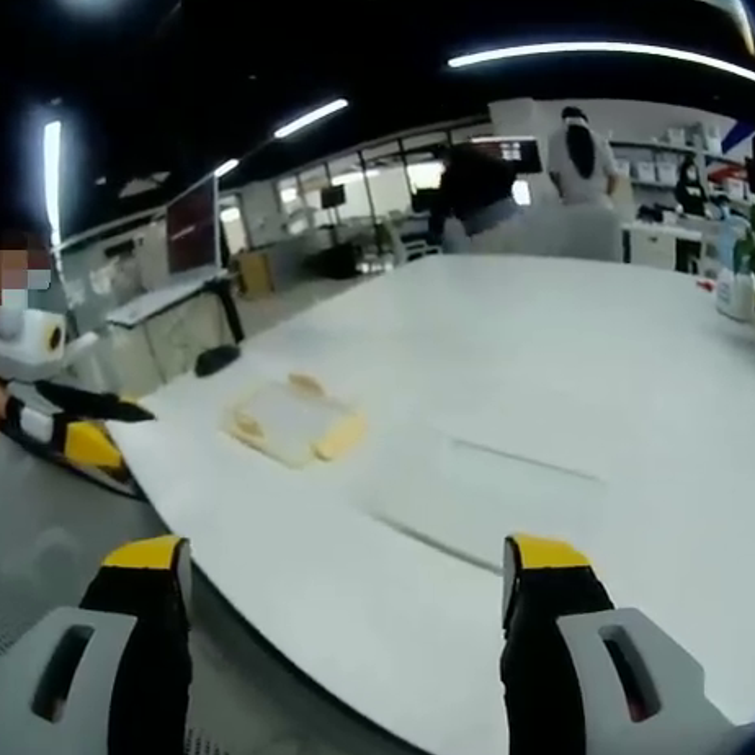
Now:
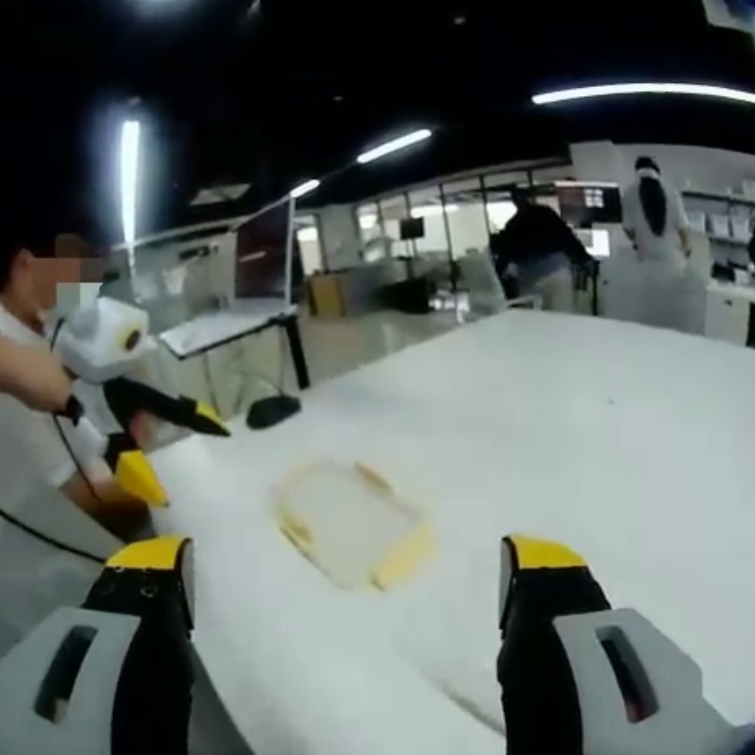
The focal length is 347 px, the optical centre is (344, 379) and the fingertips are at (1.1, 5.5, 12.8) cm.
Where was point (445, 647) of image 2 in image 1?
[387, 493]
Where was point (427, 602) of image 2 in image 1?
[366, 463]
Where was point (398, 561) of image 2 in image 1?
[339, 438]
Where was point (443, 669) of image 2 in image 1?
[391, 510]
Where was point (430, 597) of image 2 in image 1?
[368, 459]
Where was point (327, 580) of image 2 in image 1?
[279, 464]
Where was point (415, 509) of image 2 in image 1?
[352, 405]
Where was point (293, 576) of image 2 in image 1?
[247, 467]
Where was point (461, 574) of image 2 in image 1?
[393, 440]
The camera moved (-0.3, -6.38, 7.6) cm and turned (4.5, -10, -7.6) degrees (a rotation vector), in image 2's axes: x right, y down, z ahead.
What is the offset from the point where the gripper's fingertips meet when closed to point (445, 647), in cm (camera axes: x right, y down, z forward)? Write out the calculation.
Match in image 1: (387, 493)
Lens distortion: too large to triangulate
Depth by eye: about 17.7 cm
Right of the camera: about 6.9 cm
Down from the camera: about 18.5 cm
From the fingertips = (right, down, depth) - fingertips = (6.9, 18.5, 17.7) - (1.1, 5.5, 12.8) = (5.8, 13.0, 4.9) cm
Is that point where the fingertips would close? no
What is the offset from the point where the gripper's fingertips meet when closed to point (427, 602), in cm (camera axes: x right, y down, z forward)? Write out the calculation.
Match in image 1: (366, 463)
Lens distortion: too large to triangulate
Depth by eye: about 21.9 cm
Right of the camera: about 6.3 cm
Down from the camera: about 17.0 cm
From the fingertips = (right, down, depth) - fingertips = (6.3, 17.0, 21.9) - (1.1, 5.5, 12.8) = (5.2, 11.5, 9.1) cm
Is that point where the fingertips would close? no
